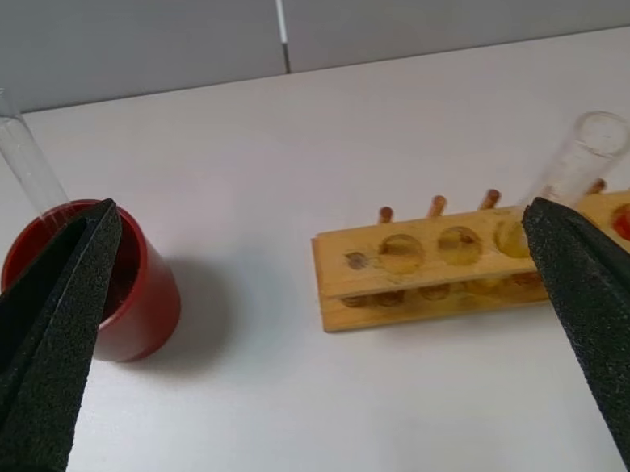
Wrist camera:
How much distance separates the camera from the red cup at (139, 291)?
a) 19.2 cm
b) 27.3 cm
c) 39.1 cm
b)
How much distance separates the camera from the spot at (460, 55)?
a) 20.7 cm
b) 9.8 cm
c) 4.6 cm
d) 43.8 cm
d)
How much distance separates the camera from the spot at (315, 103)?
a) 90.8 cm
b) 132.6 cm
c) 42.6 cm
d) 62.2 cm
c)
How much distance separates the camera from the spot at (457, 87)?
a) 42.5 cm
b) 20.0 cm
a)
